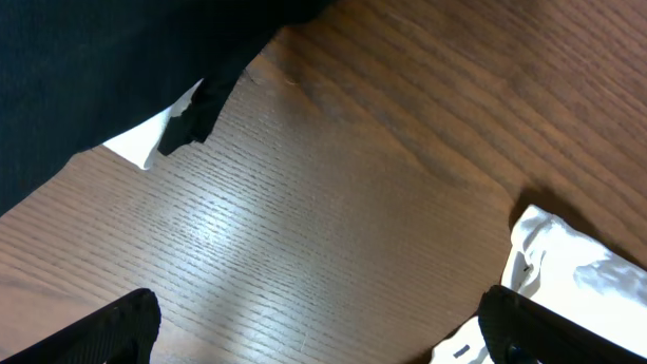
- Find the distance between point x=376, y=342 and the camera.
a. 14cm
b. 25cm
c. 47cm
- b
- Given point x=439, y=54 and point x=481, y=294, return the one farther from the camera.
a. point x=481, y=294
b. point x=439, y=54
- a
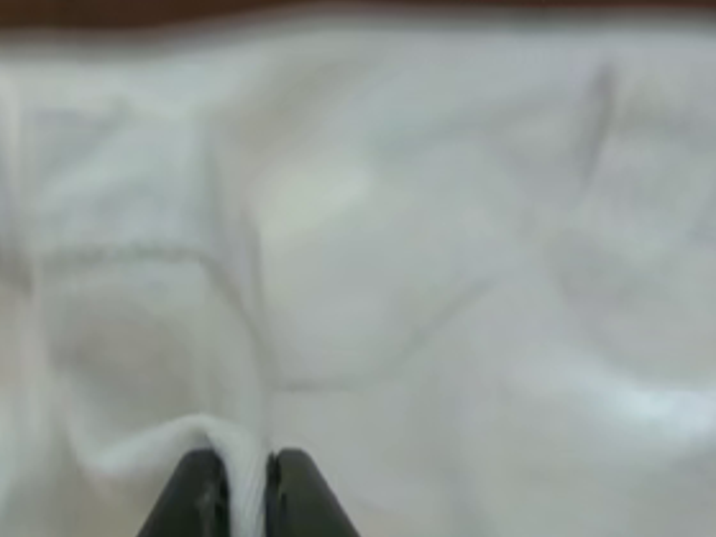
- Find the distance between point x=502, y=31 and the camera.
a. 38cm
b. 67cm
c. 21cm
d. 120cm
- c
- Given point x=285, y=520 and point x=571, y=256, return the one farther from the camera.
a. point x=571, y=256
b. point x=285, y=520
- a
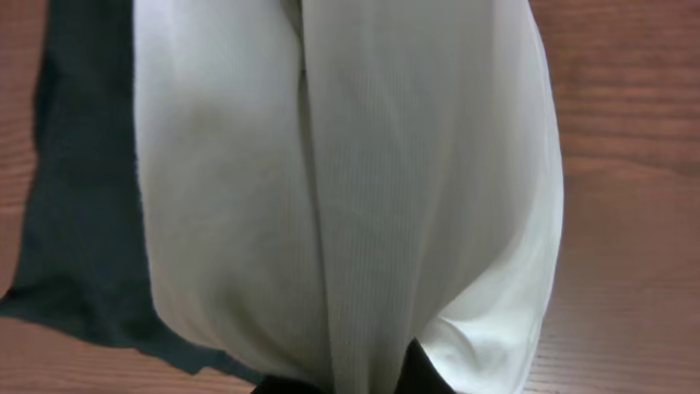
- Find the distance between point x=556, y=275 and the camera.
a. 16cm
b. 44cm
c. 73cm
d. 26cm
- d
